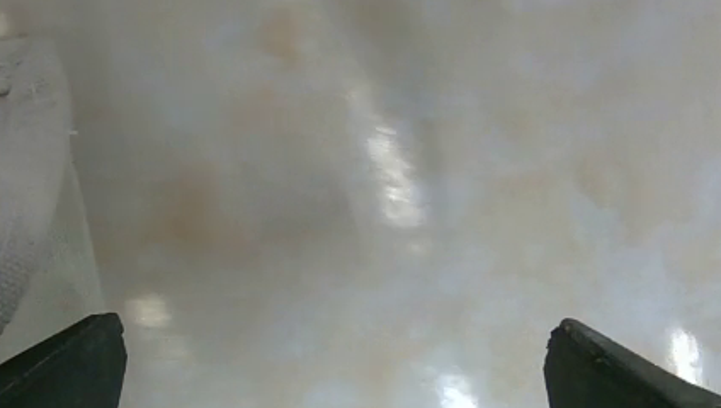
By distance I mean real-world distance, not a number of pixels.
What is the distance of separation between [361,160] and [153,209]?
5.3 cm

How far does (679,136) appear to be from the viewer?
22.3 cm

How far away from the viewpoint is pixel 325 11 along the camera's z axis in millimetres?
174

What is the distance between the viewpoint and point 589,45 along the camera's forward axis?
20.3 centimetres

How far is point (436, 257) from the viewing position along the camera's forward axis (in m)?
0.204

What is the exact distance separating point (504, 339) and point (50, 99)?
5.59 inches

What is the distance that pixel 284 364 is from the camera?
0.196 m

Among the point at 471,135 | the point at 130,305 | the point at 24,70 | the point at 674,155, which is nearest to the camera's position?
the point at 24,70

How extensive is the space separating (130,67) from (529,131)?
0.106m

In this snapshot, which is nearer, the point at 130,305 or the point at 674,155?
the point at 130,305

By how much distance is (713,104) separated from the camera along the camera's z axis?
22.4cm

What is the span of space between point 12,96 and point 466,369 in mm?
143

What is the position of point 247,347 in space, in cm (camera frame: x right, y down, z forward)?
(-3.0, 3.8, 19.0)

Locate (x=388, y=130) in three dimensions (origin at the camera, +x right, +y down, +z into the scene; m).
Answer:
(0.007, -0.018, 0.188)

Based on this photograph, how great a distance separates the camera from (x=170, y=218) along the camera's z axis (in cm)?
17.4

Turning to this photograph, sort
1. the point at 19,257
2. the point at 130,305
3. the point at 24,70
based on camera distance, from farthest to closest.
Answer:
the point at 130,305 → the point at 24,70 → the point at 19,257

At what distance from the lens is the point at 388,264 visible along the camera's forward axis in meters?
0.199

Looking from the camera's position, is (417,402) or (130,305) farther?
(417,402)

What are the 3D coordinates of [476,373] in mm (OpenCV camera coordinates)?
(35, 51, 220)

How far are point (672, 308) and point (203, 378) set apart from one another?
152mm

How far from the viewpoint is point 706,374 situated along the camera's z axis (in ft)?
0.841

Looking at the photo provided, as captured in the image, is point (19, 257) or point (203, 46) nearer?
point (19, 257)

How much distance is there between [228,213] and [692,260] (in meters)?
0.152
